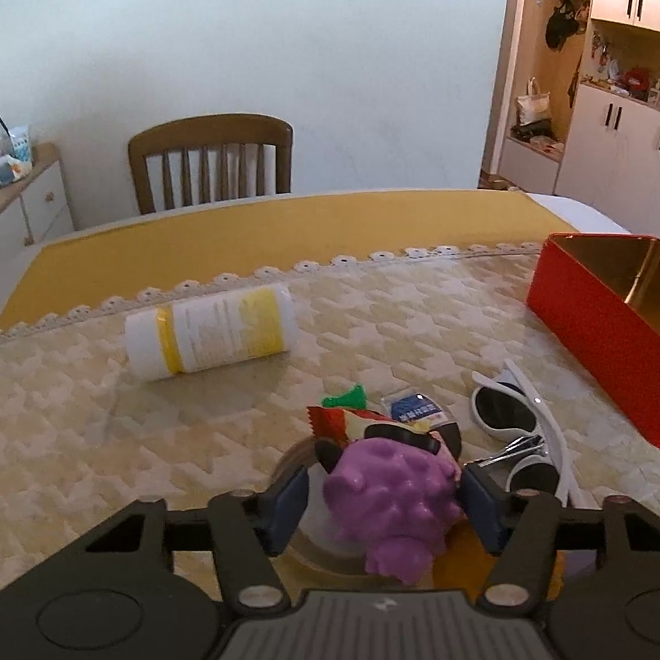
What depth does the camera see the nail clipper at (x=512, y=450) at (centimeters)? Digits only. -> 21.9
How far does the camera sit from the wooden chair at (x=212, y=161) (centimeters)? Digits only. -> 94.1
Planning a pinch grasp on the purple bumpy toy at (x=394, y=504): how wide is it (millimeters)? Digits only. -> 48
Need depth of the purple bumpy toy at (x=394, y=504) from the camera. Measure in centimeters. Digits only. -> 13.6
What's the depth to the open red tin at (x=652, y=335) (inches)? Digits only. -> 8.9
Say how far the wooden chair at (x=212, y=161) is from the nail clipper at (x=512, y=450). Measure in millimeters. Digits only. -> 1073
